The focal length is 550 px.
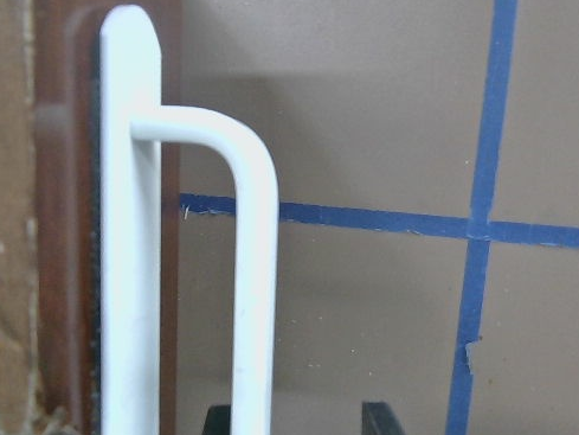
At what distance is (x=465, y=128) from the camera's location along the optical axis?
0.26 m

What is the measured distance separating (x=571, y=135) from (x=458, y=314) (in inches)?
3.79

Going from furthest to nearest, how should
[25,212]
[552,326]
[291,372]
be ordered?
[291,372] → [552,326] → [25,212]

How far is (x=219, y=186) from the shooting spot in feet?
0.93

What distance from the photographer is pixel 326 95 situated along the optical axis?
270mm

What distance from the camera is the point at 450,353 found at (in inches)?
10.64

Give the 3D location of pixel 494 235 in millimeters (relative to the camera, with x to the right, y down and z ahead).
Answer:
(96, 8, 262)

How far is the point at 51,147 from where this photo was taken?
121 mm

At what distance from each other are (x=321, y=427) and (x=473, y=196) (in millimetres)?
140

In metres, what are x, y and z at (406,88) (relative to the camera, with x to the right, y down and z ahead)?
(0.055, -0.061, 0.263)

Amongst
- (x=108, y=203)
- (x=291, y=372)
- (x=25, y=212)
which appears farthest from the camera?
(x=291, y=372)

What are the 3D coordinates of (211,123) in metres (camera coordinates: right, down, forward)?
(-0.020, -0.023, 0.136)

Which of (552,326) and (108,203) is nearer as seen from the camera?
(108,203)

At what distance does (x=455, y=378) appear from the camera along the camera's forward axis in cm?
27.1

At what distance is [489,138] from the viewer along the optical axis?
259mm

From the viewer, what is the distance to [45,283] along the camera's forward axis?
12.1 centimetres

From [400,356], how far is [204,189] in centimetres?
13.1

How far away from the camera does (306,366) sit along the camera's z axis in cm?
28.3

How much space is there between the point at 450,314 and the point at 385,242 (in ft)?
0.15

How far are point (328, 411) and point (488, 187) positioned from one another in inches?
5.40

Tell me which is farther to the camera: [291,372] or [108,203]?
[291,372]

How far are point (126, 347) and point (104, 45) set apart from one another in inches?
3.06

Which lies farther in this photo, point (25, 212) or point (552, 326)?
point (552, 326)
